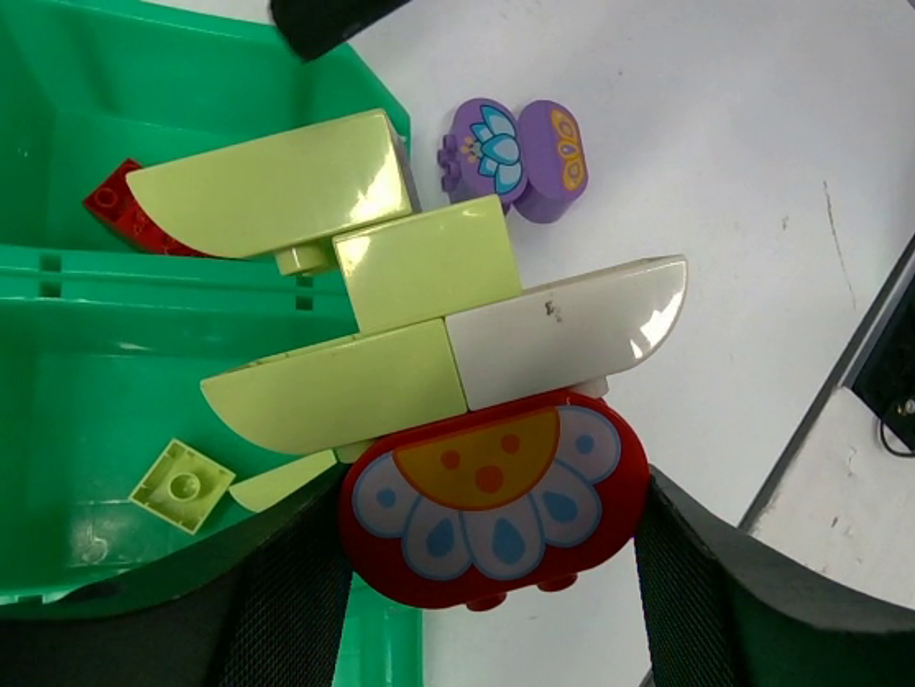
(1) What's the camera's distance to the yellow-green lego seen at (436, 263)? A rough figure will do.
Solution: It's 12 cm away.
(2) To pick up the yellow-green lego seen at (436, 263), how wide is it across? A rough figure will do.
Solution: About 2 cm across.
